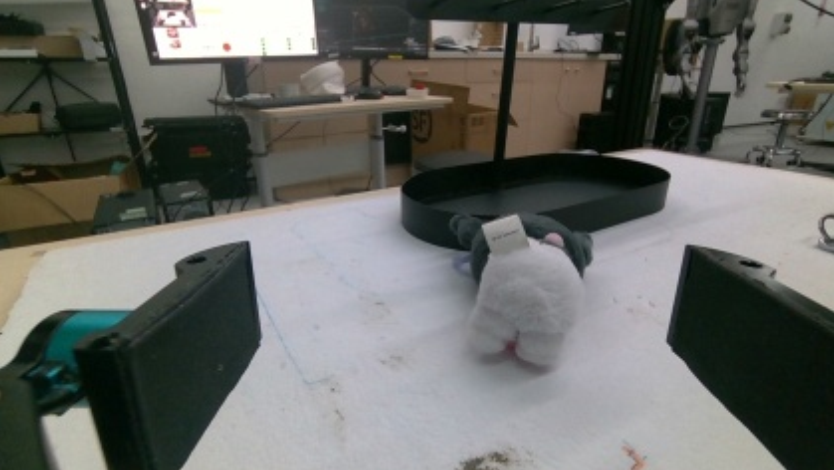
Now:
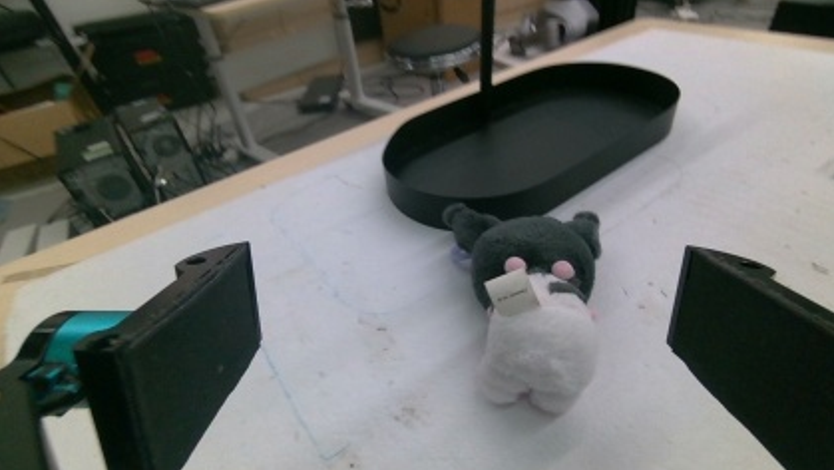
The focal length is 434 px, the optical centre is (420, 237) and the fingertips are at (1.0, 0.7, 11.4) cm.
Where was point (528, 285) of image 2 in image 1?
[520, 228]
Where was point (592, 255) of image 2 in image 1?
[584, 257]
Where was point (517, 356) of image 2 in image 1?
[505, 284]
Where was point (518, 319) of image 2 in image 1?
[509, 256]
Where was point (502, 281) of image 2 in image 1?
[497, 224]
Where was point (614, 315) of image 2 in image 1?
[602, 313]
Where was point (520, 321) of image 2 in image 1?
[510, 257]
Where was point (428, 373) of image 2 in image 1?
[420, 335]
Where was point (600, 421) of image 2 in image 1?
[584, 382]
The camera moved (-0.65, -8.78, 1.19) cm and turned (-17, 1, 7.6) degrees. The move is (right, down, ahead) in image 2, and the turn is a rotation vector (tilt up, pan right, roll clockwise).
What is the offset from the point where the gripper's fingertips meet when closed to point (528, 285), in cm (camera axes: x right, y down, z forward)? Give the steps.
Match in image 1: (520, 228)
Lens distortion: small
With the camera's turn undone = (520, 228) rotated by (17, -1, -7.6) degrees = (506, 81)
Disparity in y = 81 - 285 = -204 px
Pixels from centre = 81 - 237 = -156 px
Depth = (focal length * move down - pixels from centre * move ahead) / disparity = (434 * (-8.78) - (-156) * 1.19) / (-204) = (-3810.52 - (-185.64)) / (-204) = -3624.88 / (-204) = 17.8 cm
Right of the camera = (x - centre x) * depth / focal length = (528 - 420) * 17.8 / 434 = 4.4 cm
Down from the camera = (y - centre y) * depth / focal length = (285 - 237) * 17.8 / 434 = 2.0 cm
Offset = (right, down, depth) - fingertips = (4.4, 2.0, 17.8) - (1.0, 0.7, 11.4) = (3.4, 1.3, 6.4) cm
Between the fingers? no
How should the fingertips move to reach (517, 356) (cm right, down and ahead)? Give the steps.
Match in image 1: (505, 284)
Lens distortion: small
With the camera's turn undone = (505, 284) rotated by (17, -1, -7.6) degrees = (495, 143)
Disparity in y = 143 - 356 = -213 px
Pixels from centre = 143 - 237 = -94 px
Depth = (focal length * move down - pixels from centre * move ahead) / disparity = (434 * (-8.78) - (-94) * 1.19) / (-213) = (-3810.52 - (-111.86)) / (-213) = -3698.66 / (-213) = 17.4 cm
Right of the camera = (x - centre x) * depth / focal length = (517 - 420) * 17.4 / 434 = 3.9 cm
Down from the camera = (y - centre y) * depth / focal length = (356 - 237) * 17.4 / 434 = 4.8 cm
Offset = (right, down, depth) - fingertips = (3.9, 4.8, 17.4) - (1.0, 0.7, 11.4) = (2.9, 4.1, 6.0) cm
Between the fingers? no
